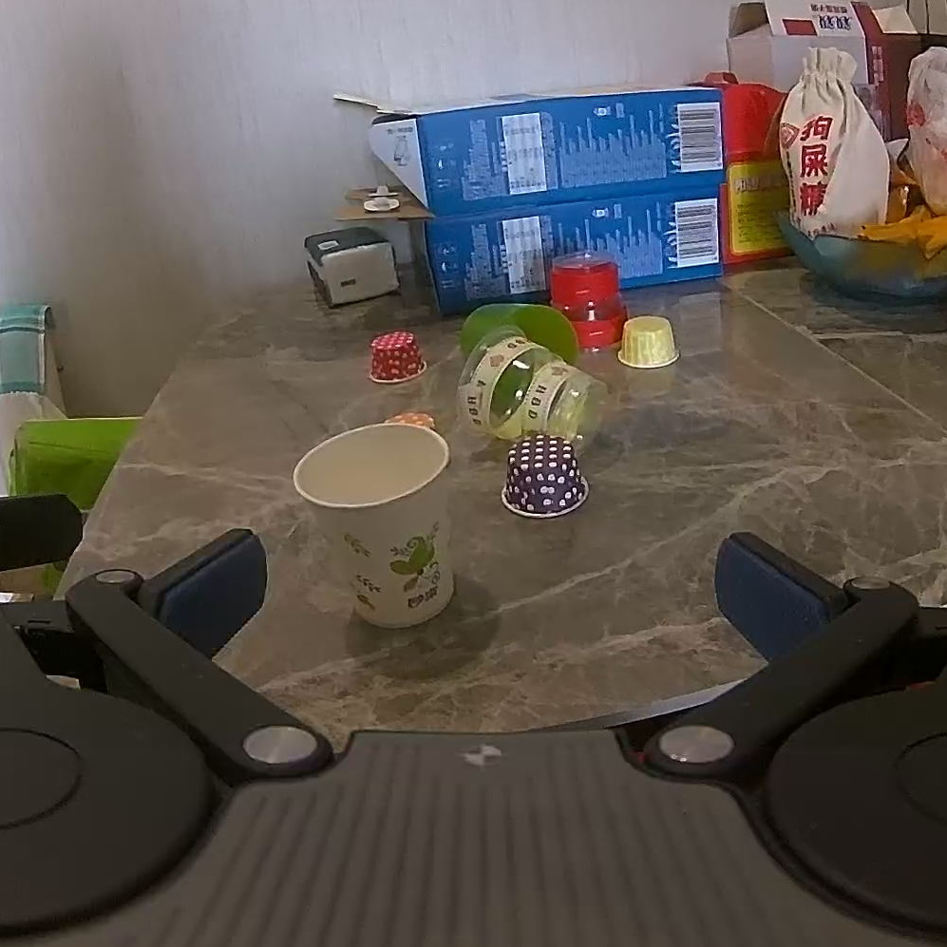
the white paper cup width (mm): 58
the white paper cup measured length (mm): 99
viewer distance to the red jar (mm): 592
